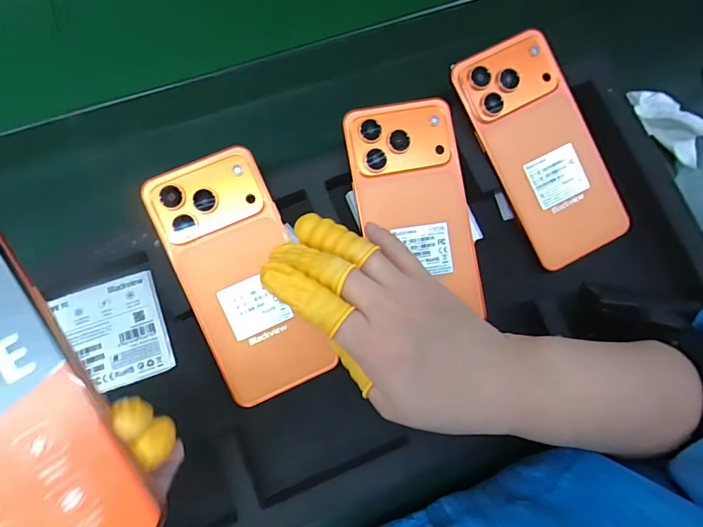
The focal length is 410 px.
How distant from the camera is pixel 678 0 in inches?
13.98

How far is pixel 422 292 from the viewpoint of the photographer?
0.211 metres

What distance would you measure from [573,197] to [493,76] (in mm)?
104

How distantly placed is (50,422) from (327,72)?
0.968 ft

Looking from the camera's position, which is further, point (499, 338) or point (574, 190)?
point (574, 190)

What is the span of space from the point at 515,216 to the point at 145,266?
263 millimetres

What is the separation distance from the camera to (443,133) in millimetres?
289

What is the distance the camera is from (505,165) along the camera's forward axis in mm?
295

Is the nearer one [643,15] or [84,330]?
[84,330]

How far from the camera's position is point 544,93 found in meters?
0.293

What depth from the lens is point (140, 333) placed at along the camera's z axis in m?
0.289

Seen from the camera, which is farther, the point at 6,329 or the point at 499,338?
the point at 499,338

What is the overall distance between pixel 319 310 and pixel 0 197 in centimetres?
28.9

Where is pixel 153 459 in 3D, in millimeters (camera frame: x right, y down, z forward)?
(-84, 84, 176)

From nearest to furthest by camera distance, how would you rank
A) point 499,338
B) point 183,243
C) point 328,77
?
1. point 499,338
2. point 183,243
3. point 328,77

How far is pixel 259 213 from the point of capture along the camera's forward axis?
276 millimetres

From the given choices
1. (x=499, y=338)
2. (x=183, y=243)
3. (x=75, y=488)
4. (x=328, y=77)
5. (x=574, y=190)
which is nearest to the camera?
(x=75, y=488)

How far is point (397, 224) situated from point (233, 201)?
0.367 feet

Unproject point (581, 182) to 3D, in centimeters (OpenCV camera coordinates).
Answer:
(16.5, -5.8, 29.7)

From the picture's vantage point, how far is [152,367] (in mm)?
286

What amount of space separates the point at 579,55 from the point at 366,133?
0.190m

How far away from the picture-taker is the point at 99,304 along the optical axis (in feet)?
0.953

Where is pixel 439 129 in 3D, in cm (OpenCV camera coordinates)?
(6.1, -9.3, 28.9)
